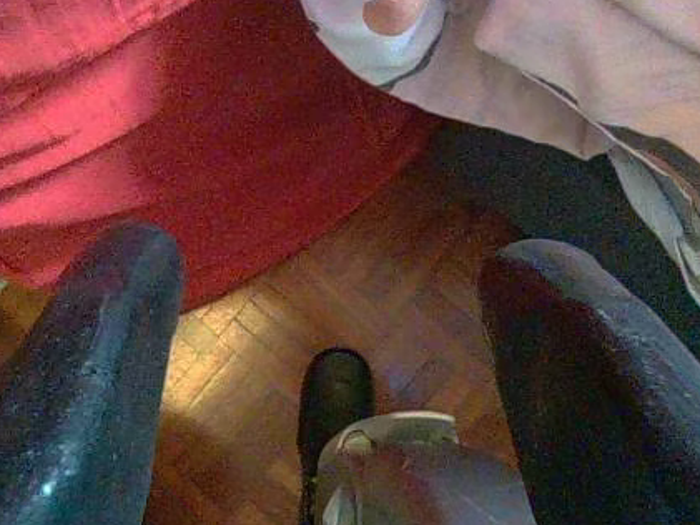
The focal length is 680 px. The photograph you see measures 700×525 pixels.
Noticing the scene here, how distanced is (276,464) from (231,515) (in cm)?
6.4

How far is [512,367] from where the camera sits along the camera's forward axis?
97mm

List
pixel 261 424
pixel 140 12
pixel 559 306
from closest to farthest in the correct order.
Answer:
pixel 559 306 < pixel 140 12 < pixel 261 424

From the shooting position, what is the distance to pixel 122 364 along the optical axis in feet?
0.221

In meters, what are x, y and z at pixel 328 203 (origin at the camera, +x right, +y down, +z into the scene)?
(-0.022, -0.053, 0.594)

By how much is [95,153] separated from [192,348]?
38.6cm

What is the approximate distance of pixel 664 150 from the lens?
307 millimetres

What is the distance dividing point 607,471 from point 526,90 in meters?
0.269

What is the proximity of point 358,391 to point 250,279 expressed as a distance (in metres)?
0.152

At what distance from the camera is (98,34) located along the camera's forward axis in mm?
198

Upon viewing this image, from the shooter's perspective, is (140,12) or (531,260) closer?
(531,260)

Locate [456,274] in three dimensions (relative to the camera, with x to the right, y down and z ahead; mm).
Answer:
(103, 12, 679)

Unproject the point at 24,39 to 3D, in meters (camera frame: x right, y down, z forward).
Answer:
(-0.093, -0.064, 0.178)

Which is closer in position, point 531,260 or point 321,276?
point 531,260

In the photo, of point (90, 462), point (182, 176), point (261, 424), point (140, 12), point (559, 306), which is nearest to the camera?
point (90, 462)

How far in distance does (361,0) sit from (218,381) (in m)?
0.475

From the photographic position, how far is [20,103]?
0.233 metres

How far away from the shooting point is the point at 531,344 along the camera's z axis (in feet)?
0.296

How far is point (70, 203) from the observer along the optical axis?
314 millimetres

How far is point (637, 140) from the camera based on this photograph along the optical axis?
12.18 inches

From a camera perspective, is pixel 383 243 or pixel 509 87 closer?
pixel 509 87

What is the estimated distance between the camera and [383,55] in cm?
28.2
